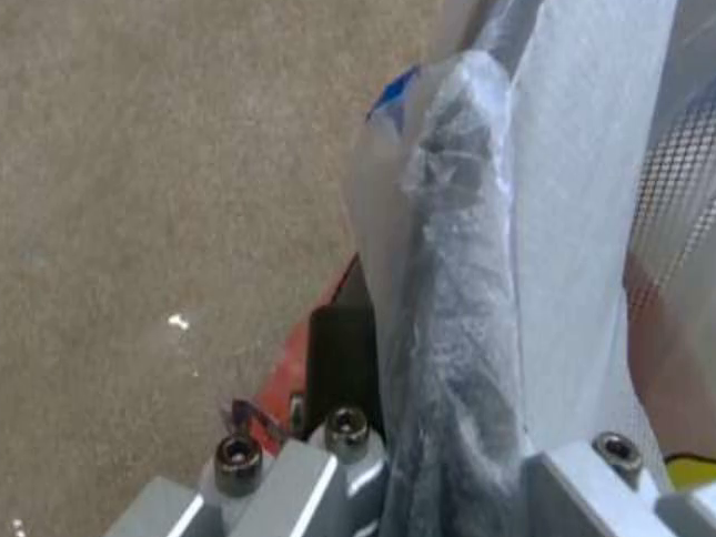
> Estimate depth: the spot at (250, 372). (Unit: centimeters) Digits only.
41.0
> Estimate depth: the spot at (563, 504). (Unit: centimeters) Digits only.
8.2
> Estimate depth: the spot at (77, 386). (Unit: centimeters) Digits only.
36.7
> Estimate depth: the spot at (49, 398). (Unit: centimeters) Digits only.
35.8
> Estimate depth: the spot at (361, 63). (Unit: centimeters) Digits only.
56.4
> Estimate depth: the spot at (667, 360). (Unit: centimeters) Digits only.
21.6
